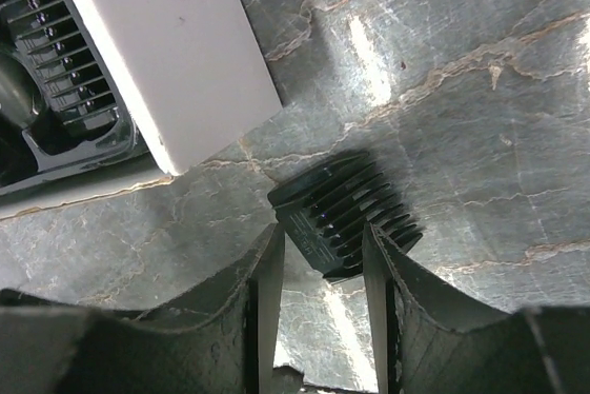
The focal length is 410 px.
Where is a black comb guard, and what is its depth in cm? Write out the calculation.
Position in the image: (325, 207)
Edge pixels: (298, 248), (390, 187)
Size in pixels = sqrt((390 - 298)^2 + (248 - 187)^2) = 110 px
Physical size: about 4.3 cm
Distance from the camera = focal length * physical size / size in pixels = 410 * 4.3 / 110 = 16.0 cm
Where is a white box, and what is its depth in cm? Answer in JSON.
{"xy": [170, 31], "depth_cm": 11.5}
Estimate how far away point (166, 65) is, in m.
0.11
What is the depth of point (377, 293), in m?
0.11
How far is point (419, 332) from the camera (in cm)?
6.1
